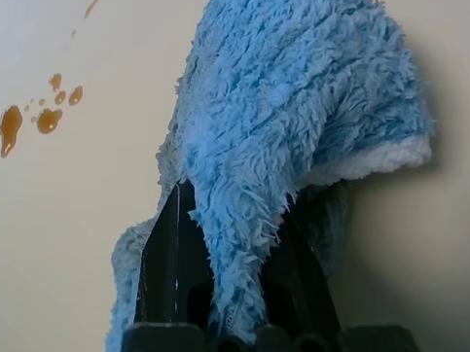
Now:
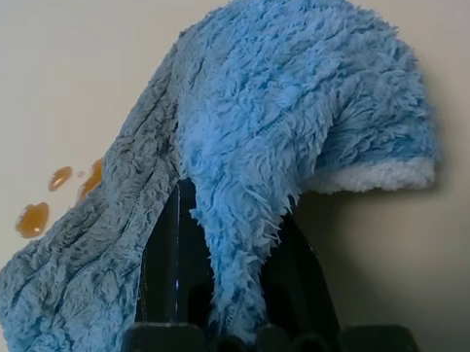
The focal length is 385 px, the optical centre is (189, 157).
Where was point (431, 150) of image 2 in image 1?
moved
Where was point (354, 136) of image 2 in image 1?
moved
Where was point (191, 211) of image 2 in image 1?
on the gripper
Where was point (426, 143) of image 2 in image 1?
moved
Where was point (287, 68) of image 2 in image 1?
moved
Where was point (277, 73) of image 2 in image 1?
moved
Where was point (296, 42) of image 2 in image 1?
moved
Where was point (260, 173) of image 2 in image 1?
moved
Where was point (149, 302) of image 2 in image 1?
on the gripper
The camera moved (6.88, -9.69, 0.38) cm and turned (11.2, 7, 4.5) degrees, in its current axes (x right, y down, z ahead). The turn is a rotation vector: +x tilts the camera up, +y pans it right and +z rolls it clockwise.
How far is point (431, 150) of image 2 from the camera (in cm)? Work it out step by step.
In image 1: it moved, so can't triangulate
Depth ≈ 10.4 cm
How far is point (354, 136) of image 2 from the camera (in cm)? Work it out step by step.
In image 1: it moved, so can't triangulate
Depth ≈ 10.1 cm
